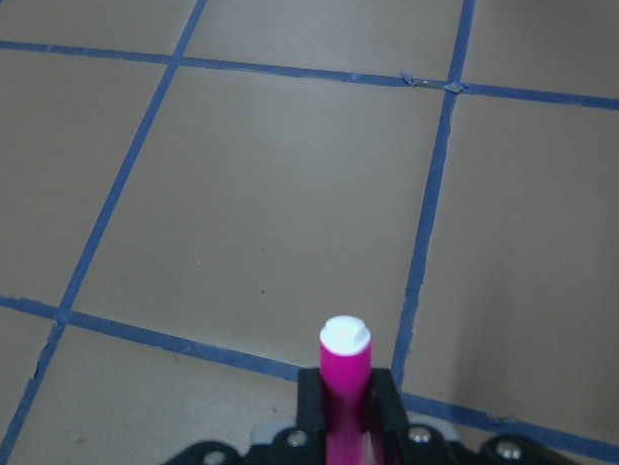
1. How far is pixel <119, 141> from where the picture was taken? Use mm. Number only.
400
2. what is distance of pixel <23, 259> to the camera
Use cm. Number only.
36.9
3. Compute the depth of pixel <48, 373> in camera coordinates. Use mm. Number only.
329
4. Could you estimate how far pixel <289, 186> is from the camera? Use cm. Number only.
35.7
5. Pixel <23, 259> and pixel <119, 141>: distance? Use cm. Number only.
12.1
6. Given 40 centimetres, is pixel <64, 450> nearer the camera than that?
Yes
